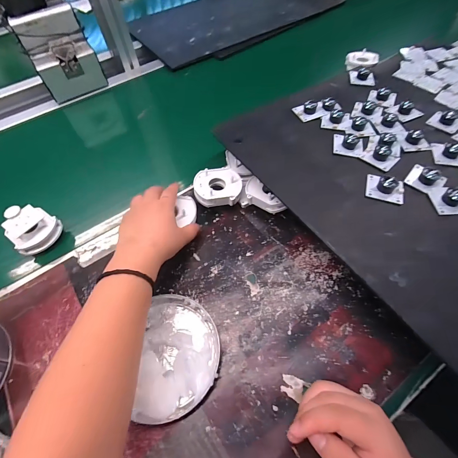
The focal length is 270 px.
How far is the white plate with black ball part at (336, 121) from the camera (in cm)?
44.0
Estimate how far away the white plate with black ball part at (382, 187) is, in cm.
35.4
